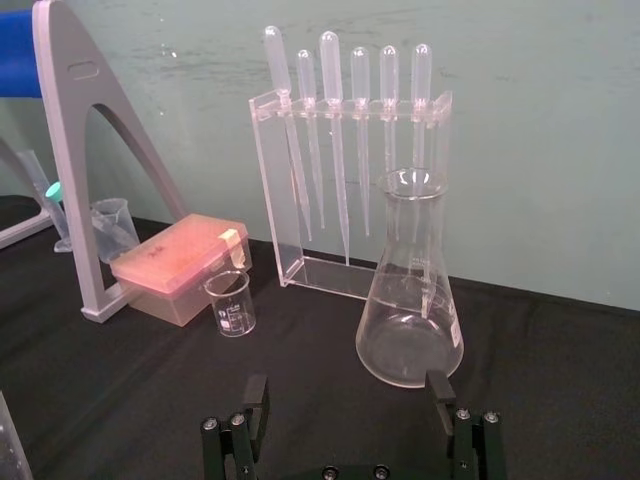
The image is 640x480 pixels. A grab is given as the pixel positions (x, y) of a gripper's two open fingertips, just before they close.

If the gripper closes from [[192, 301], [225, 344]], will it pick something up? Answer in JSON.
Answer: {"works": false, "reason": "slips"}

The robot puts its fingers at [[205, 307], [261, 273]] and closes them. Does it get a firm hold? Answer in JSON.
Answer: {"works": false, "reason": "slips"}

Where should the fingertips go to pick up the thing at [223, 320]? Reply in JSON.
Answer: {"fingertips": [[201, 317], [265, 298]]}

